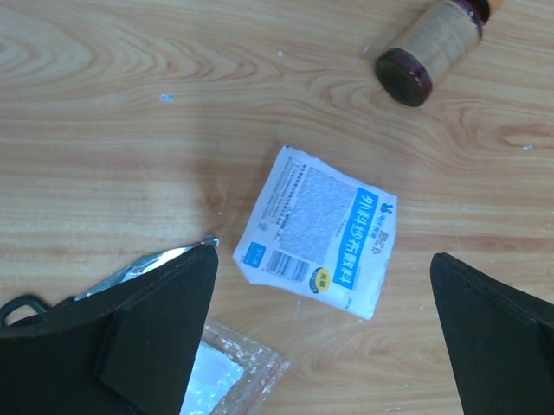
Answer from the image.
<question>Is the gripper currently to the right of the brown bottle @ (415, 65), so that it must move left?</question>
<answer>no</answer>
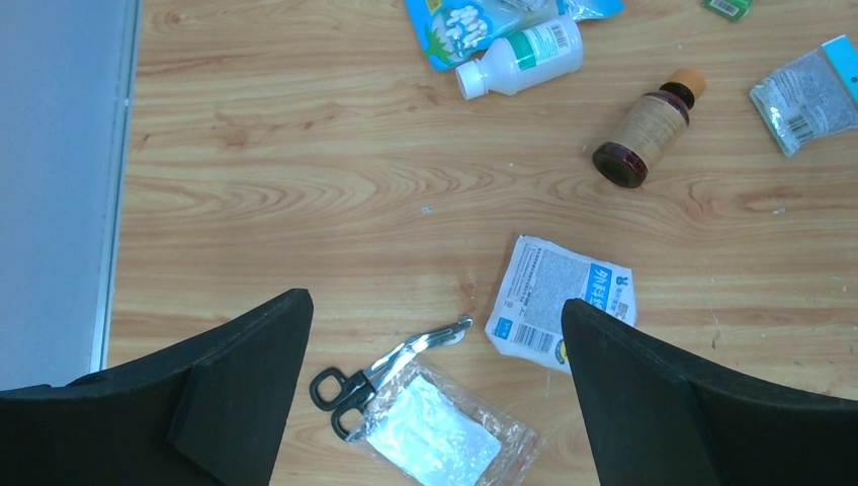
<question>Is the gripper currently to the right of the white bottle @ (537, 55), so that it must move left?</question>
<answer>no</answer>
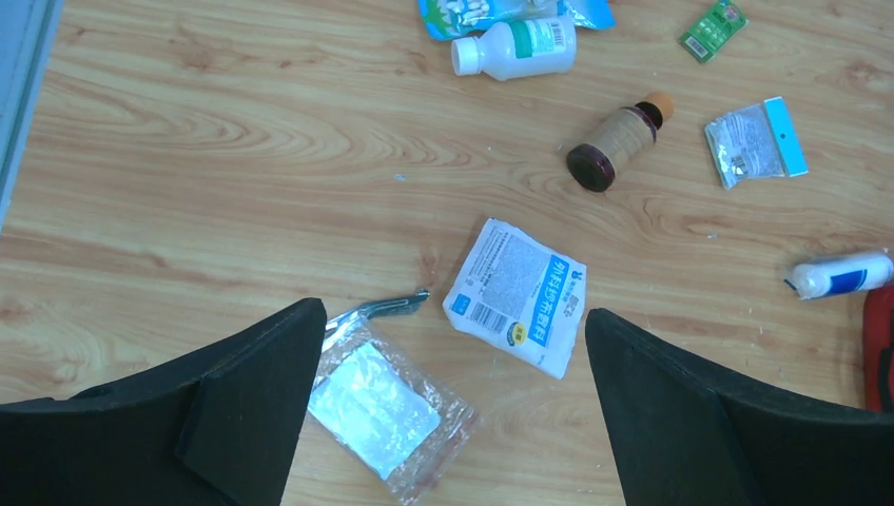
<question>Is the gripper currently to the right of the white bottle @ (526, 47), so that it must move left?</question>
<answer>no</answer>
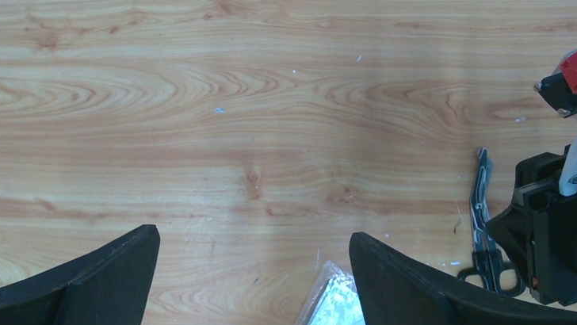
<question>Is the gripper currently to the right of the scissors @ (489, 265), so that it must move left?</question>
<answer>no</answer>
